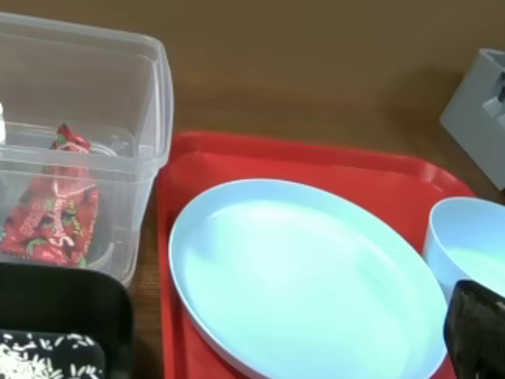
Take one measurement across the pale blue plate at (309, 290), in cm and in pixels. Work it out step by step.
Actual size ≈ 18.1 cm
Edges: (173, 226), (441, 360)
Apparent size = √((441 − 173)² + (360 − 226)²) = 300 px
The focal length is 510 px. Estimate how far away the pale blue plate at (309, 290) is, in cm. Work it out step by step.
Depth = focal length × actual size ÷ apparent size = 510 × 18.1 ÷ 300 = 30.8 cm
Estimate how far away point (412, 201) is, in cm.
46.6
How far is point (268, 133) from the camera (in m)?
0.532
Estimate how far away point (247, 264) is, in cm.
35.0
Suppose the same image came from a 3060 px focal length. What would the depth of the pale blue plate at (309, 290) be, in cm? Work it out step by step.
Depth = focal length × actual size ÷ apparent size = 3060 × 18.1 ÷ 300 = 184.6 cm
